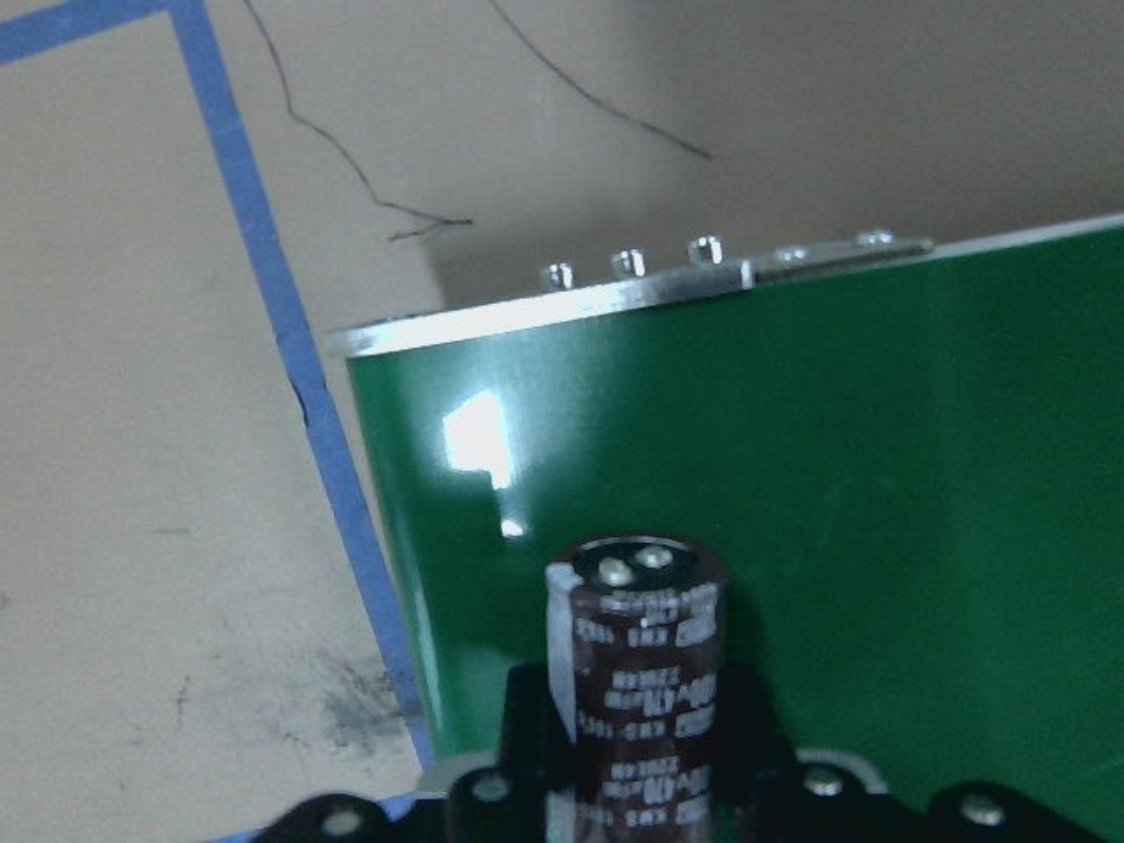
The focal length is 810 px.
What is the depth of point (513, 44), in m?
0.210
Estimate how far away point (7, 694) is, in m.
0.250
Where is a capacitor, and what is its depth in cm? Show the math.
Location: (634, 601)
Edges: (552, 689), (715, 689)
Apparent span = 715 - 552 = 163 px
Actual span ≈ 2.7 cm
Depth = focal length * actual span / apparent span = 810 * 2.7 / 163 = 13.4 cm
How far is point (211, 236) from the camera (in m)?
0.222
